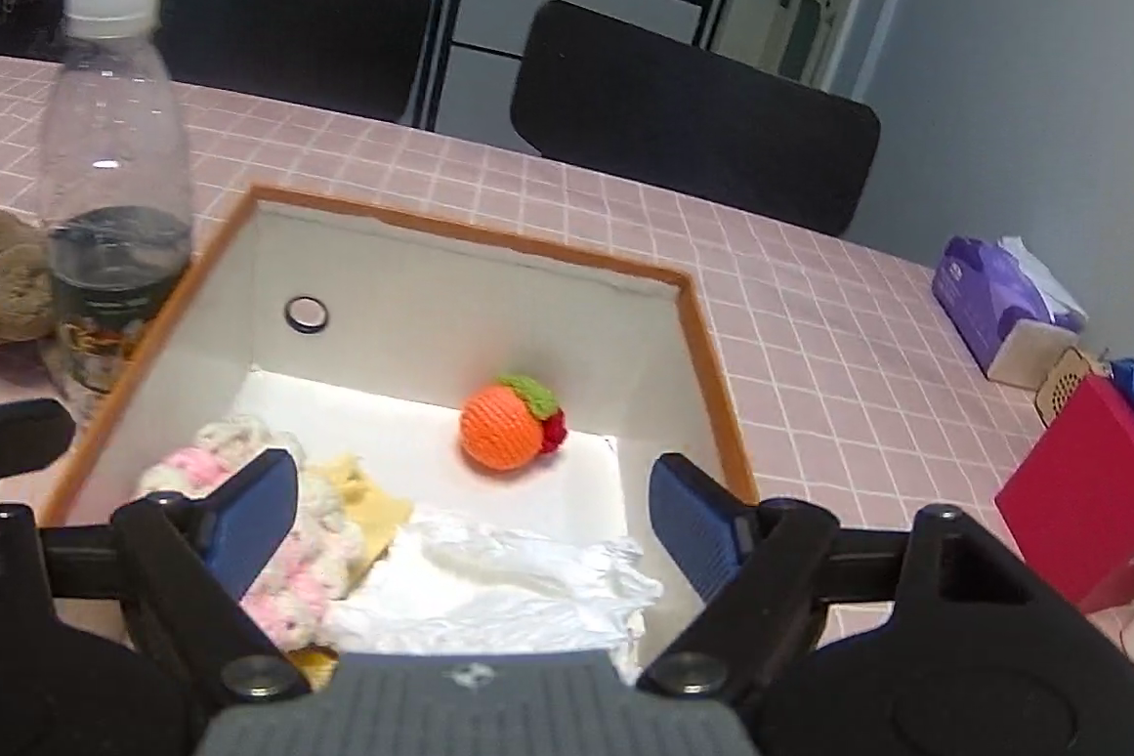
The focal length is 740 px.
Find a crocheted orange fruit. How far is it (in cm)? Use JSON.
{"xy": [512, 422], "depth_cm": 33.9}
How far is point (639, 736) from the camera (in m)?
0.049
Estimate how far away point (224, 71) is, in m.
0.705
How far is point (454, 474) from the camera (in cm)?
35.0
